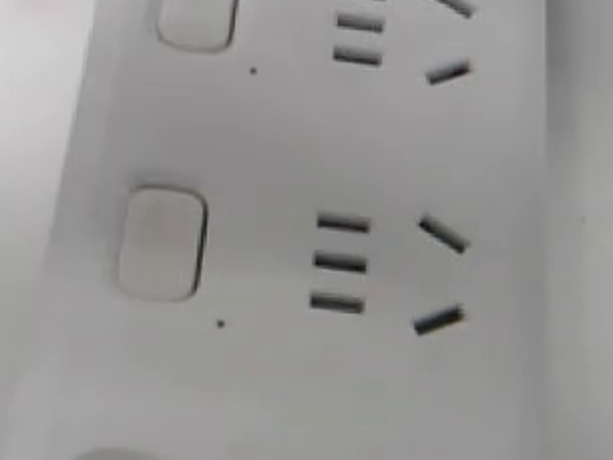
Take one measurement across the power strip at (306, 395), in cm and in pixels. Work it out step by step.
Real size: about 6.5 cm
Edge pixels: (16, 392), (542, 398)
Apparent size = sqrt((542 - 16)^2 + (398 - 392)^2) = 526 px
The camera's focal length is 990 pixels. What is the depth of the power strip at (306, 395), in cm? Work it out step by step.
Depth = focal length * real size / apparent size = 990 * 6.5 / 526 = 12.2 cm
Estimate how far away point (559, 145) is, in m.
0.18
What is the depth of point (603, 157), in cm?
18.2
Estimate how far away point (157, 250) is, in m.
0.13
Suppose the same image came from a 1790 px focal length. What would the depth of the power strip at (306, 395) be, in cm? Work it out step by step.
Depth = focal length * real size / apparent size = 1790 * 6.5 / 526 = 22.1 cm
